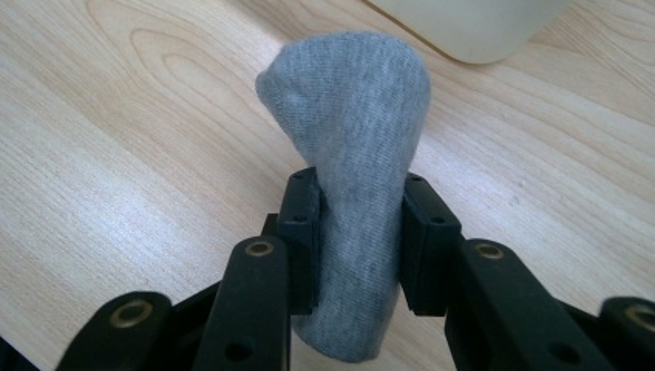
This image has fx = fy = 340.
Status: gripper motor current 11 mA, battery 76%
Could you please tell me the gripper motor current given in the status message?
The gripper motor current is 11 mA.
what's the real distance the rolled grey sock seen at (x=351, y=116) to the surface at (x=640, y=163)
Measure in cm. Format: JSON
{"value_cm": 16.4}
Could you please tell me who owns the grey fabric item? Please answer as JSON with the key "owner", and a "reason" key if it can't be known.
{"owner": null, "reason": "The photo does not show who owns it."}
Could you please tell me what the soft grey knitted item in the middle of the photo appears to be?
A sock
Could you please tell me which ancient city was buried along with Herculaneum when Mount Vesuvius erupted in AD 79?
Pompeii
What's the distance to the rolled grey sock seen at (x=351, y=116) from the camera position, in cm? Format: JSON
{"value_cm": 8.4}
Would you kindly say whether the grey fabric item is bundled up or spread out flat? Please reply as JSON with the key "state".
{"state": "bundled up"}
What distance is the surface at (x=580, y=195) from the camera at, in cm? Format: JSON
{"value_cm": 15.7}
